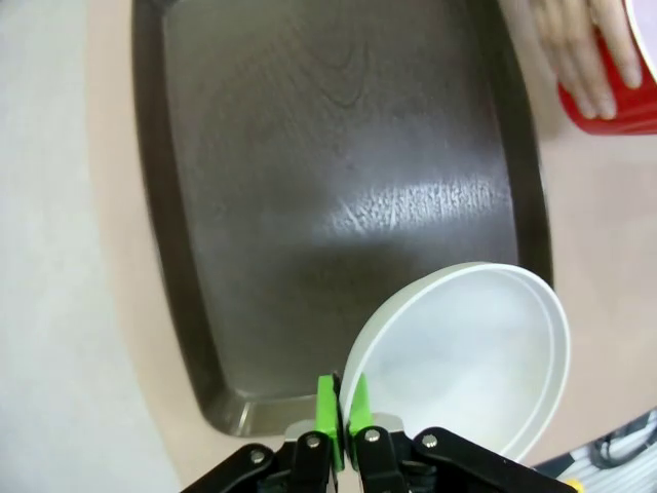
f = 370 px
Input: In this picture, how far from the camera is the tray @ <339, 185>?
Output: 25.8cm.
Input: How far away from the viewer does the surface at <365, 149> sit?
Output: 25.5cm.
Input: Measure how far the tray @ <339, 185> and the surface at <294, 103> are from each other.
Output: 6.7cm.
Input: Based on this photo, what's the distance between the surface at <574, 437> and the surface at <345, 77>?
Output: 45.3cm.
